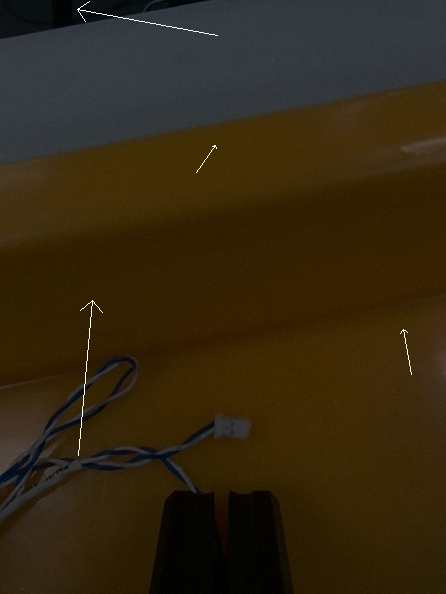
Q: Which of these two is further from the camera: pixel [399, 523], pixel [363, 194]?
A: Between pixel [399, 523] and pixel [363, 194], the one lying at greater depth is pixel [399, 523].
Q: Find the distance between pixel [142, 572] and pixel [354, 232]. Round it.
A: The Euclidean distance from pixel [142, 572] to pixel [354, 232] measures 9 cm.
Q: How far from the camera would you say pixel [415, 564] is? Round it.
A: Pixel [415, 564] sits 10 cm from the camera.
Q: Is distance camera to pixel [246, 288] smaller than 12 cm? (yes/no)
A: yes
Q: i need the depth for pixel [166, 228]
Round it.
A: Pixel [166, 228] sits 7 cm from the camera.
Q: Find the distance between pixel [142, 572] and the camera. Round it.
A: Pixel [142, 572] appears at a camera distance of 11 cm.
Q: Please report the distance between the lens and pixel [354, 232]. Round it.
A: The camera is separated from pixel [354, 232] by 8 cm.
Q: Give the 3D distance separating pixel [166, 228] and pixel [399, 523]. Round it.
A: The 3D distance between pixel [166, 228] and pixel [399, 523] comes to 9 cm.
